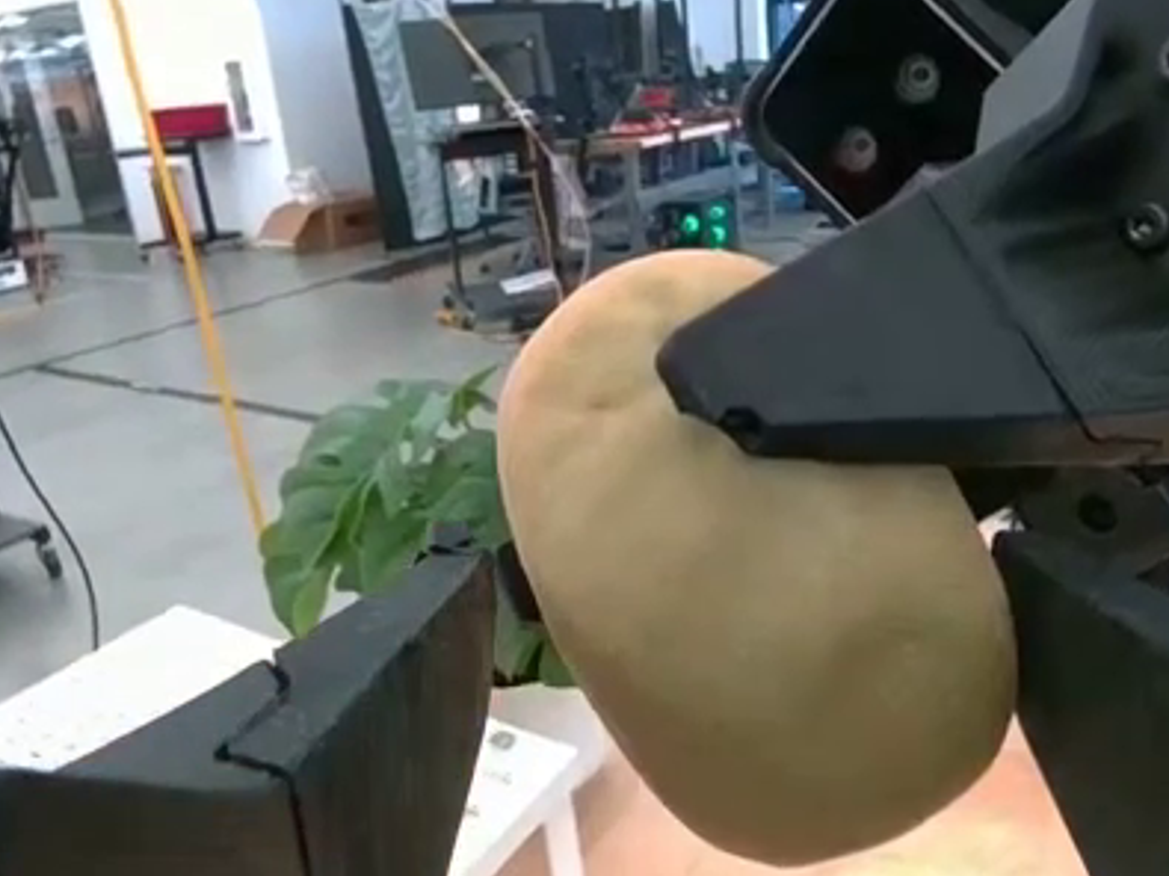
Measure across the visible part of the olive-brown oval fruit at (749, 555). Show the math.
True size ~ 3.8 cm
Edges: (573, 669), (886, 467)
Size in the image = sqrt((886 - 573)**2 + (669 - 467)**2) = 373 px
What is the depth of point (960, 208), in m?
0.104
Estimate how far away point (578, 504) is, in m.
0.098
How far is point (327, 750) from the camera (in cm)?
6.4
